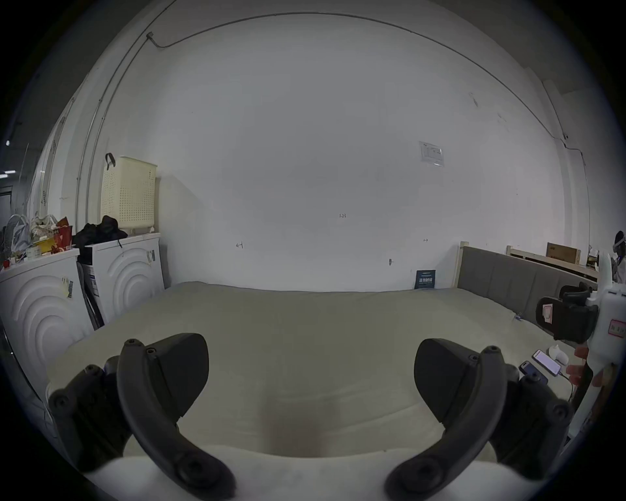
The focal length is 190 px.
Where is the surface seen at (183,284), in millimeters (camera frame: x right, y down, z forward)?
(-887, 225, 1050)

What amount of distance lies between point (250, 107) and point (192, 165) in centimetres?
56.2

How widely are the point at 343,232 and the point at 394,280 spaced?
490mm

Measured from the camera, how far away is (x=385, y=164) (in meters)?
1.05

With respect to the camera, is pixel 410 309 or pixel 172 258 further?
pixel 172 258

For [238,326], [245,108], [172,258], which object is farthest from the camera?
[172,258]

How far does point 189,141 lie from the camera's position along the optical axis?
97.9 centimetres

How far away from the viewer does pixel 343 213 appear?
109.8 centimetres

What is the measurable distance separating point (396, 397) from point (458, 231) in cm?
130.9

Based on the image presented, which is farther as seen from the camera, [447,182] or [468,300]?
[447,182]

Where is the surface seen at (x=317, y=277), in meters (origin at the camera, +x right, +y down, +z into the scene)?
(0.024, 0.162, 1.150)

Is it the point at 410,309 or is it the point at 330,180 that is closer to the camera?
the point at 410,309

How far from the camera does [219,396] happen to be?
0.32 m

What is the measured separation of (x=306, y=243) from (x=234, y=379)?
84.7cm

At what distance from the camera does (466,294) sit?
36.44 inches

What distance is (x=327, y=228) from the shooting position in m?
1.11

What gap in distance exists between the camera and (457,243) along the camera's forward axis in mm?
1146

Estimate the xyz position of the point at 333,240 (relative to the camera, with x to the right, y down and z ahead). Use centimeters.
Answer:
(12.2, -6.7, 112.1)

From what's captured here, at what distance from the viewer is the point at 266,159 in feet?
3.38

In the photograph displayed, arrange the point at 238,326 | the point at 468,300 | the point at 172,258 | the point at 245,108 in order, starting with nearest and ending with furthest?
1. the point at 238,326
2. the point at 468,300
3. the point at 245,108
4. the point at 172,258

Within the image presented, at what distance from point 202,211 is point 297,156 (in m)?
0.71

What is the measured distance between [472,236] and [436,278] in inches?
19.68

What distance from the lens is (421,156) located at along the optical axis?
1.05 metres
